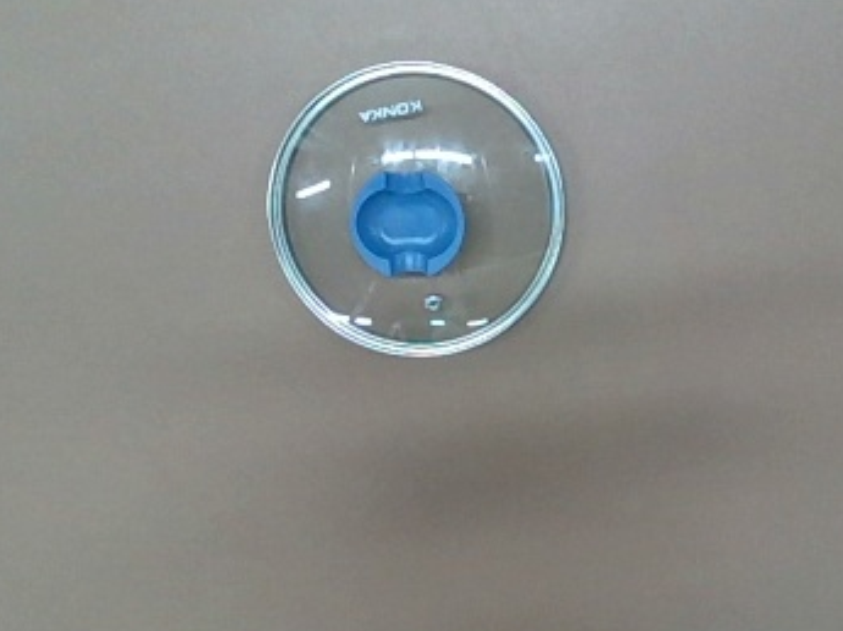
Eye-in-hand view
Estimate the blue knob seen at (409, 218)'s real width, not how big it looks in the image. 6.0 cm
